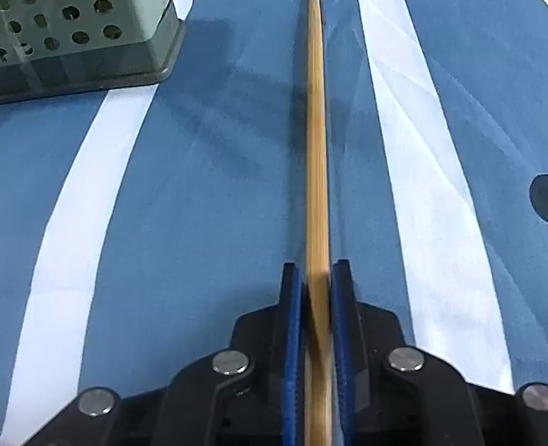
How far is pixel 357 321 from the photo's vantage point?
90mm

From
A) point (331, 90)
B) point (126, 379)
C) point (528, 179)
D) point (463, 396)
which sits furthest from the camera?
point (331, 90)

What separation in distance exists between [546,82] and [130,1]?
201mm

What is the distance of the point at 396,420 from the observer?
0.067 metres

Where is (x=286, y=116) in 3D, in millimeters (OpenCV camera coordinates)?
(5, -44, 177)

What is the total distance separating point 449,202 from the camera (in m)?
0.144

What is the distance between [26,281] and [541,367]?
0.583 feet

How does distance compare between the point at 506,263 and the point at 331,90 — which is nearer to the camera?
the point at 506,263

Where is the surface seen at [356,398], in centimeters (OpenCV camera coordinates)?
(1.4, 3.1, 7.1)

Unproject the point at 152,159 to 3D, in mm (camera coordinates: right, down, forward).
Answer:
(-50, -25, 172)

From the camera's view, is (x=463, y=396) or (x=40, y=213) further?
(x=40, y=213)

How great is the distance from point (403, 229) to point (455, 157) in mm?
40

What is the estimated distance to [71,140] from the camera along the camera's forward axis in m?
0.185

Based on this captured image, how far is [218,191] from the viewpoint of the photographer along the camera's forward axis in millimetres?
159

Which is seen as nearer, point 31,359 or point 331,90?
point 31,359

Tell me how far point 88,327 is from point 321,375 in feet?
0.254

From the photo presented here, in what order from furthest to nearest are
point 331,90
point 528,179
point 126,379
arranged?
point 331,90, point 528,179, point 126,379

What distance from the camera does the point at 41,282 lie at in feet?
0.475

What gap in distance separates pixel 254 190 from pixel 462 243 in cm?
7.5

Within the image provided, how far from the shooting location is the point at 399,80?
183mm

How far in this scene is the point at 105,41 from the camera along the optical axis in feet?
0.596

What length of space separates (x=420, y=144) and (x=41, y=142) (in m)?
0.173

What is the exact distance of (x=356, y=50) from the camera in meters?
0.198
